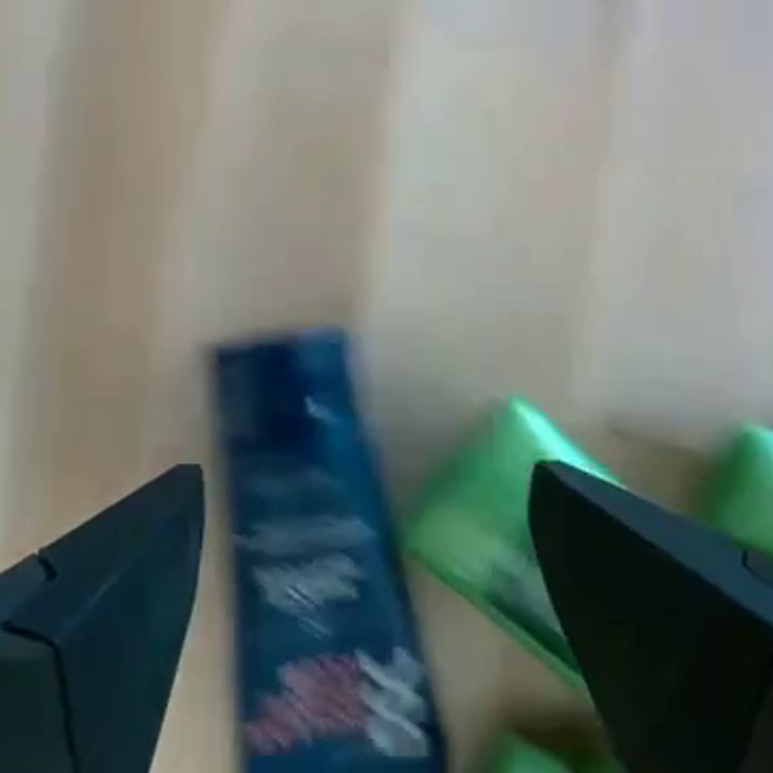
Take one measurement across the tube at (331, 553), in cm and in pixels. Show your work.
Actual span ~ 3.3 cm
Endpoints: (230, 564), (399, 547)
Span in the image = sqrt((399 - 230)**2 + (564 - 547)**2) = 170 px
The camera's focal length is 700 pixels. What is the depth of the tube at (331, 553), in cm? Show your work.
Distance from the camera = focal length * actual span / span in the image = 700 * 3.3 / 170 = 13.6 cm
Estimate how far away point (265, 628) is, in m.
0.138
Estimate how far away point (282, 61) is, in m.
0.157
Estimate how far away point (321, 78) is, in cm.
15.6
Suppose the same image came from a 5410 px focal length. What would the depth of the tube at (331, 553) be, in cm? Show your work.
Distance from the camera = focal length * actual span / span in the image = 5410 * 3.3 / 170 = 105.0 cm
